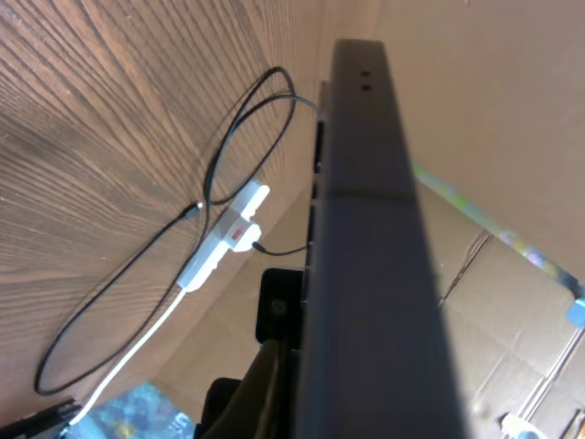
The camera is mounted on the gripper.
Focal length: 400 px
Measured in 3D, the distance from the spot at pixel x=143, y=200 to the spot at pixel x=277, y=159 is 31.1 centimetres.
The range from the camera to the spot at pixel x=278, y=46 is 41.1 centimetres.
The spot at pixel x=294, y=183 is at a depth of 89.2 centimetres.
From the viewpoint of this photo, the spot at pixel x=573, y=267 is 90.2 centimetres away.
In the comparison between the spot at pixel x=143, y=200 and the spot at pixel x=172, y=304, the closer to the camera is the spot at pixel x=143, y=200.
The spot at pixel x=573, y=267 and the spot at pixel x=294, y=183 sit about 67.6 centimetres from each other.
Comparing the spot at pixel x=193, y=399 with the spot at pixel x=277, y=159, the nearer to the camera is the spot at pixel x=277, y=159.
